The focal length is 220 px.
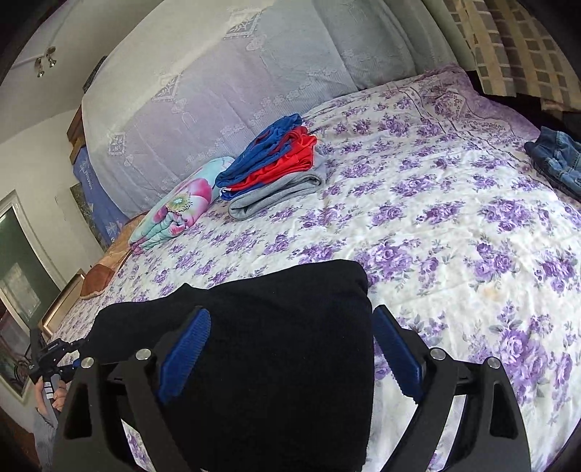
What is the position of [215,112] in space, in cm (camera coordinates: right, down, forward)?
(-32.8, -57.3, 78.3)

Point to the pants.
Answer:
[268, 348]

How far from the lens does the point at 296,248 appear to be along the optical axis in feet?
0.980

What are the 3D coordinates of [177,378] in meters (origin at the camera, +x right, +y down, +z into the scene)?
(-0.044, 0.050, 0.067)

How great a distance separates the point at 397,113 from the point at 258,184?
0.452m

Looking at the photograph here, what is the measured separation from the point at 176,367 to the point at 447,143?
1.843 feet

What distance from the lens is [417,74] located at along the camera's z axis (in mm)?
533

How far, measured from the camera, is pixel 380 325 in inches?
3.94

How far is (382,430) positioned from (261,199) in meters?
0.473

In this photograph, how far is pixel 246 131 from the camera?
82.9cm

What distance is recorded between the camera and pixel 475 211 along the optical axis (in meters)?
0.184

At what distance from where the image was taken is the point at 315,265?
212 mm

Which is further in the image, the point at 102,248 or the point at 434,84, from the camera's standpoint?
the point at 102,248

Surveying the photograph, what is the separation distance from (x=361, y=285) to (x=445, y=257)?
0.085 metres

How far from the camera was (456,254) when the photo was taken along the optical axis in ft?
0.537

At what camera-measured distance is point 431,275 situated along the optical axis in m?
0.164

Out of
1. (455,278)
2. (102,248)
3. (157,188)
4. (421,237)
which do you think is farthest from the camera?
(102,248)

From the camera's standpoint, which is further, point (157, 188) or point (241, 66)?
point (157, 188)
